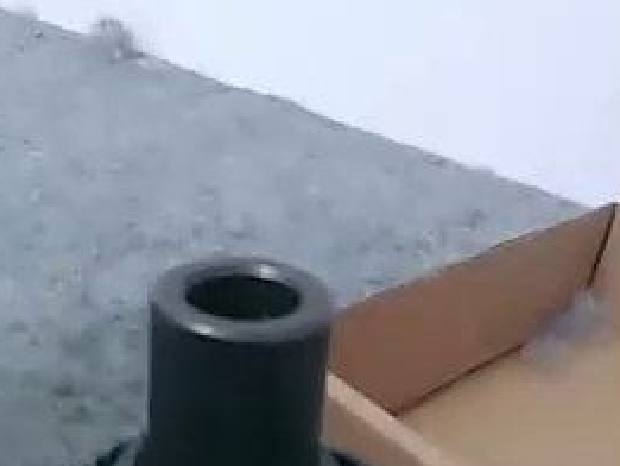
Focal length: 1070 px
Depth estimate for pixel (271, 338), please. Answer in centimeters. Just the number. 10.4
Of pixel (100, 374) and the black sleeve @ (231, 393), which lies nearer to the camera? black sleeve @ (231, 393)
Pixel (222, 13) or pixel (414, 296), farther from camera? pixel (222, 13)
How far off is pixel (222, 13) from the black sleeve @ (231, 393)? Answer in centimeters. Just the number. 46.6
Estimate depth: pixel (483, 198). Answer in centimeters. Just the number. 46.2
In the actual world, pixel (271, 338) is how far from pixel (414, 296)? Answer in centimeters. Just the number. 19.6
